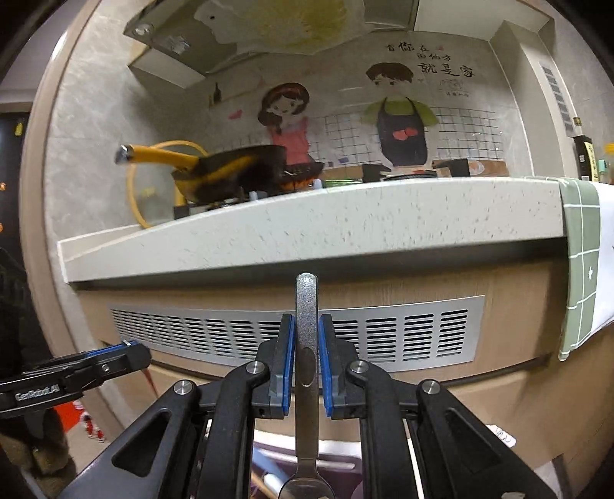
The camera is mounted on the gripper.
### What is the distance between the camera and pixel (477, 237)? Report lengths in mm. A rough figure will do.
About 150 mm

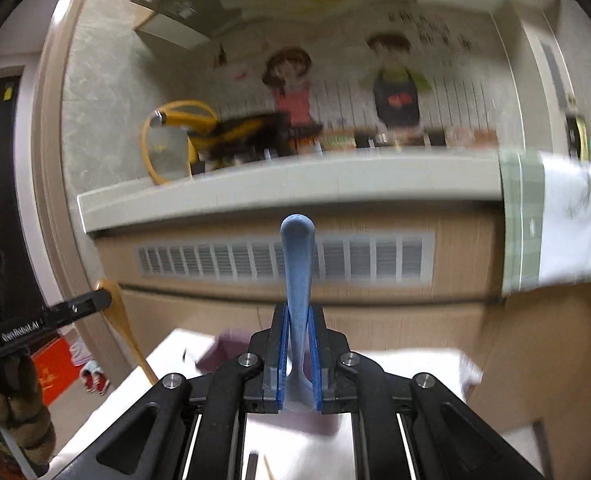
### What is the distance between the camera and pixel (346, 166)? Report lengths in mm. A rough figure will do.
About 283 mm

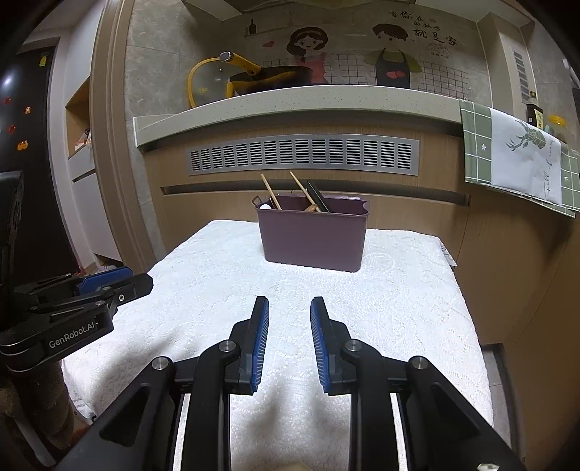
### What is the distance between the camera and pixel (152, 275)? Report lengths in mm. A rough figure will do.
About 384 mm

